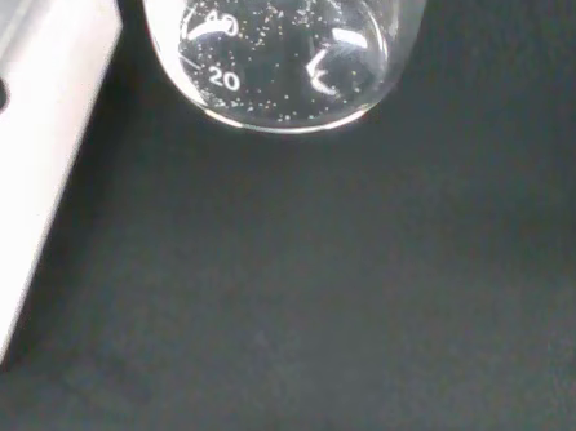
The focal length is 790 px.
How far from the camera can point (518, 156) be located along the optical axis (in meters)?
0.418

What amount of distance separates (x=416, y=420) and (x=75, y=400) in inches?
5.53

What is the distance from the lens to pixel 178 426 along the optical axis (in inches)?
12.61

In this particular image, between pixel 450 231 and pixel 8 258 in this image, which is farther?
pixel 450 231

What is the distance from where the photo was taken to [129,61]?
463 mm

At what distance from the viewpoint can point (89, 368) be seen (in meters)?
0.337

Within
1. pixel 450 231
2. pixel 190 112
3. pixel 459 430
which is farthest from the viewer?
pixel 190 112

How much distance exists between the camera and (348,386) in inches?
13.06

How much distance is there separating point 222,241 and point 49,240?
0.082 meters

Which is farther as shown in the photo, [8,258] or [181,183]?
[181,183]

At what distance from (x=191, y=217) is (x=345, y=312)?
0.092 m

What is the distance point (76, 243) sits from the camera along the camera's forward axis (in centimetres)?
37.8

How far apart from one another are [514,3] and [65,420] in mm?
369

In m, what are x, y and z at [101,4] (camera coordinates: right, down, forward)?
(-0.101, -0.115, 0.435)

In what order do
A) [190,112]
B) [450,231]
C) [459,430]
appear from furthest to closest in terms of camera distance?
[190,112], [450,231], [459,430]

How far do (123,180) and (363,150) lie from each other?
12.6 cm

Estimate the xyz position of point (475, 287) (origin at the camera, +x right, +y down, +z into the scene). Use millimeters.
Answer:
(87, 33, 364)

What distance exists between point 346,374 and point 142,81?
0.214 m

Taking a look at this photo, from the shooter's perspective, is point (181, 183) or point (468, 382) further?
point (181, 183)

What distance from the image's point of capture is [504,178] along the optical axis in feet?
1.337

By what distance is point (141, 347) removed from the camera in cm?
34.3

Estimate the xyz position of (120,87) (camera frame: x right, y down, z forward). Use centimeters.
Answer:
(-9.4, -7.2, 44.9)

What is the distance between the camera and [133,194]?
1.308 feet
